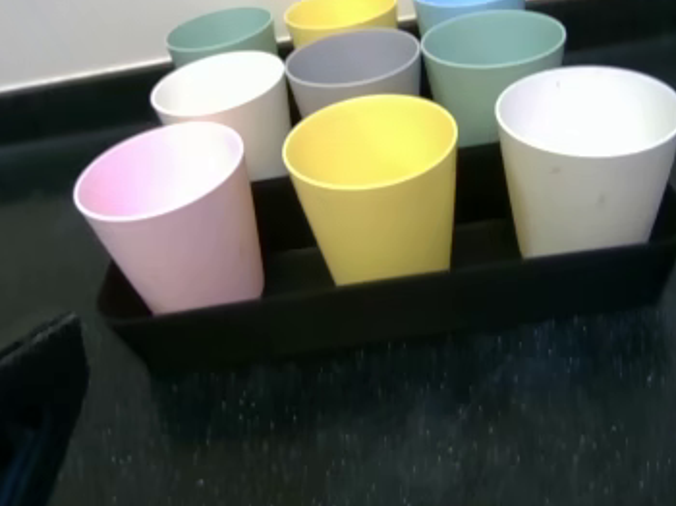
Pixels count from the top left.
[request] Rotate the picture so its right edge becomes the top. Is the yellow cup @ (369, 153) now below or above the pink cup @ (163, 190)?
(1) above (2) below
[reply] (1) above
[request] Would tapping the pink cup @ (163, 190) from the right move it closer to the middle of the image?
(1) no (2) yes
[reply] (1) no
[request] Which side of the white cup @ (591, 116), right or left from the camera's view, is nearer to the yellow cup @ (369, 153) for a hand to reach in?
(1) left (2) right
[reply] (1) left
